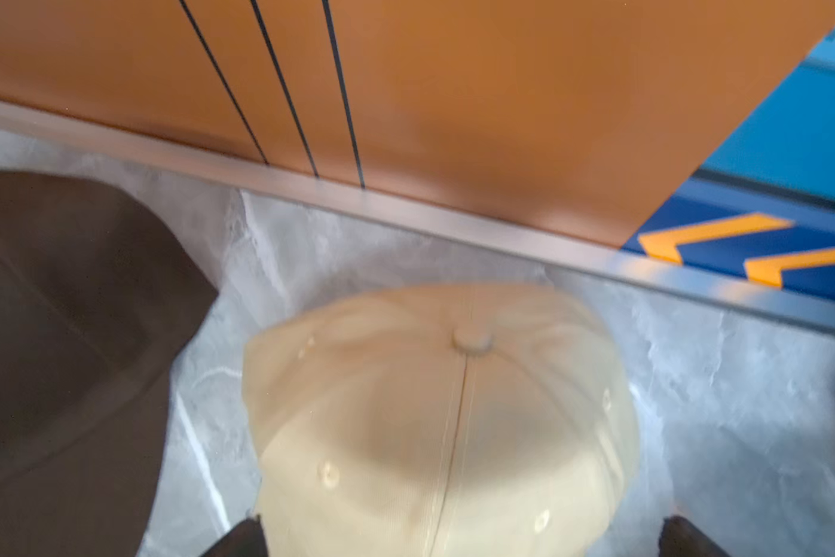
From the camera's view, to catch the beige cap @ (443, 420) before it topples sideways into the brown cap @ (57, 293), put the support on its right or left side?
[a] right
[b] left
[b] left
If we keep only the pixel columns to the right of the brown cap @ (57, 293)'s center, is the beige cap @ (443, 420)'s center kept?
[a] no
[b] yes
[b] yes
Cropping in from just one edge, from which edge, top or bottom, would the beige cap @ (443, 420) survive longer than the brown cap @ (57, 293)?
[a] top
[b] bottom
[a] top
